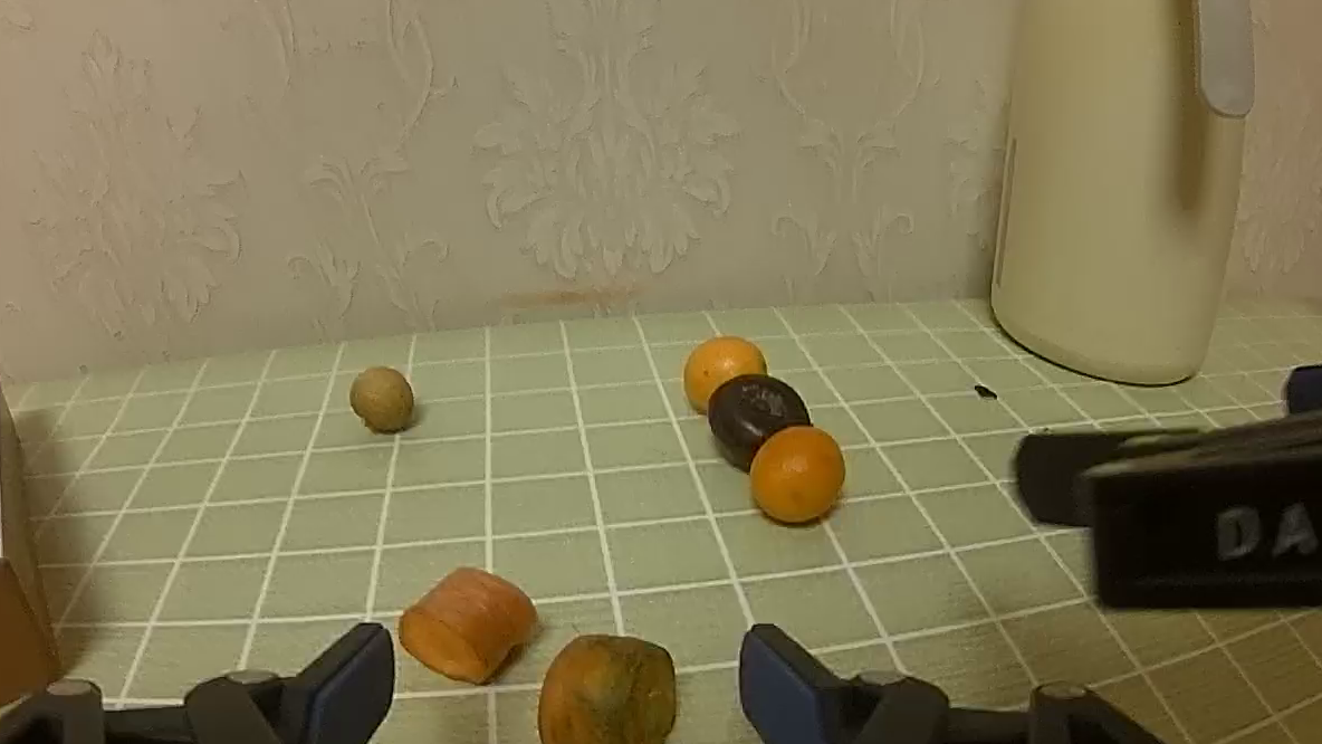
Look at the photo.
Q1. Suppose the frame gets spun around a half turn. Would the dark round fruit at 756,417 then be to the left or right of the cream jug?
[1] right [2] left
A1. 1

Q2. If this photo were flipped left-to-right, on which side would the cream jug appear, right or left?
[1] right [2] left
A2. 2

Q3. In a depth image where larger numbers mean farther from the camera, which would have the larger value, the small tan fruit at 382,398 or the orange chunk?
[1] the small tan fruit [2] the orange chunk
A3. 1

Q4. To avoid crossing, the arm entering from the image's right edge should take which object, the dark round fruit at 756,417 or the small tan fruit at 382,398?
[1] the dark round fruit [2] the small tan fruit
A4. 1

Q5. To get the small tan fruit at 382,398 sharp after focusing on the orange chunk, would the focus have to move closer in?
[1] yes [2] no
A5. 2

Q6. Suppose two grippers wait at opposite side edges of the image. Which one, left or right, has the longer reach to the small tan fruit at 382,398?
[1] right [2] left
A6. 1

